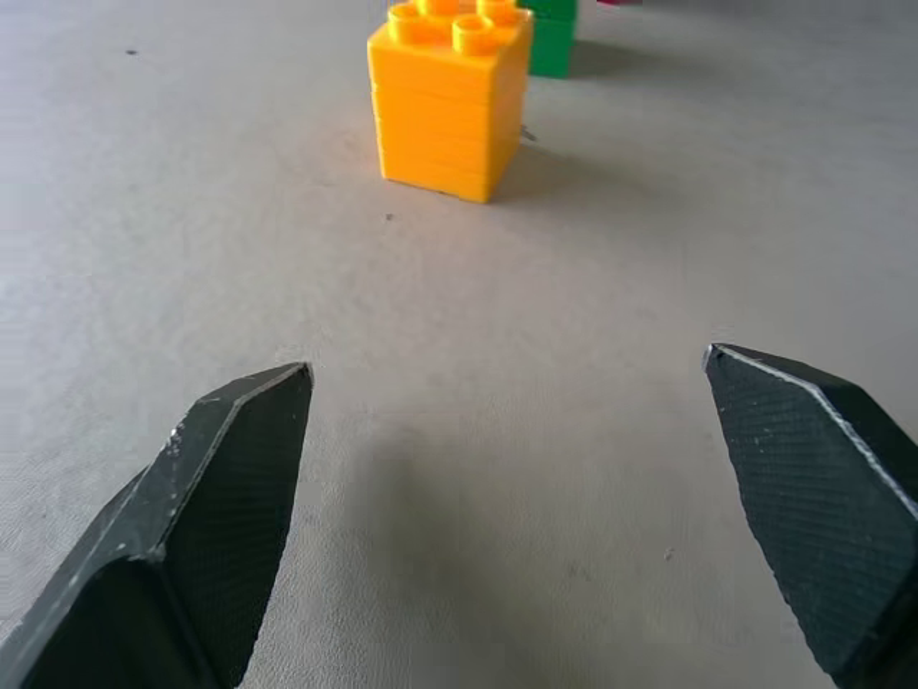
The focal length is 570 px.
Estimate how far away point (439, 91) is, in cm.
14.0
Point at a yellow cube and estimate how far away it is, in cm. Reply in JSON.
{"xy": [446, 98], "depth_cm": 14.1}
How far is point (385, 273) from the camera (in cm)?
14.5
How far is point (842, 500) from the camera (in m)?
0.07
